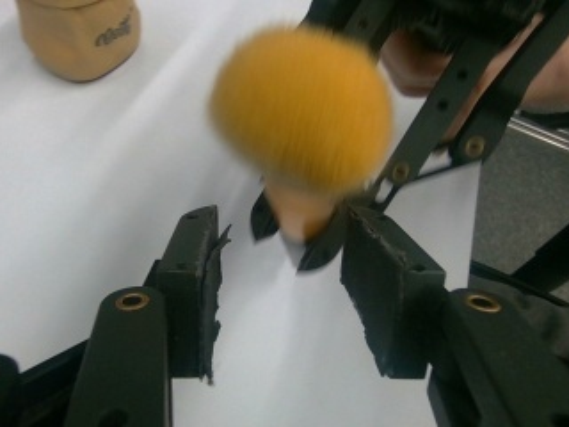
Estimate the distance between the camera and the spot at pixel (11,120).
10.0 inches
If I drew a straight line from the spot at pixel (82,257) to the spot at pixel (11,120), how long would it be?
4.8 inches
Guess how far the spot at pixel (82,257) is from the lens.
8.7 inches
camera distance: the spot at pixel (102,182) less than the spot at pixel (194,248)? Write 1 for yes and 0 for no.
0
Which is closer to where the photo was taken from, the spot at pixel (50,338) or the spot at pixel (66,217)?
The spot at pixel (50,338)
